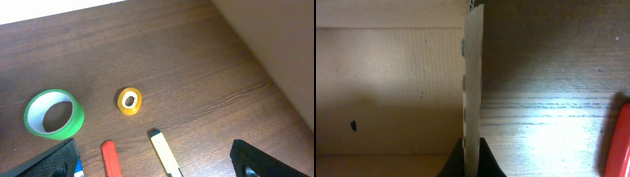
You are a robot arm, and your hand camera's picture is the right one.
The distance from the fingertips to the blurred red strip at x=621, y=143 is 16.8 centimeters.
